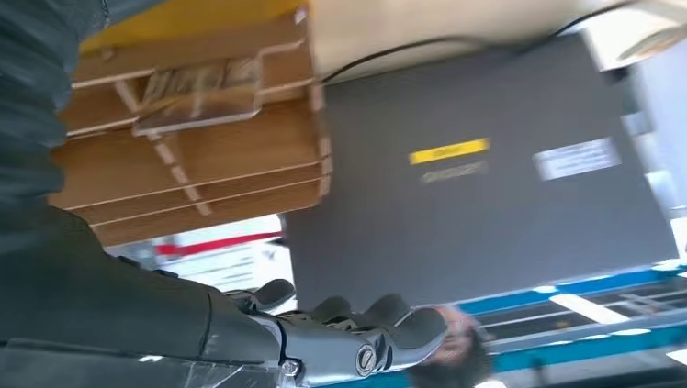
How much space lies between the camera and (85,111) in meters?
0.225

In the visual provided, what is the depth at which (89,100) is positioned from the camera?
0.742 ft

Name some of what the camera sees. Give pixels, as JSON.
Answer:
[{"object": "organizer", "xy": [193, 143]}, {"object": "laptop lid", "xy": [488, 172]}]

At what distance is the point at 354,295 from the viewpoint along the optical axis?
39.0 centimetres

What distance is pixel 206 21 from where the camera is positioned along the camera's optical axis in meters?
0.212

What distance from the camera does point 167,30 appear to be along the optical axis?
21.2 centimetres

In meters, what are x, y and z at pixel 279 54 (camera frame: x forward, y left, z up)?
(0.228, 0.037, 0.081)

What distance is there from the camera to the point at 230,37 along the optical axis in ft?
0.706

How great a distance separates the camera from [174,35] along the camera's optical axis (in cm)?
21.4

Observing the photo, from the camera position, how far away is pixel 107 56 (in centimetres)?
20.7
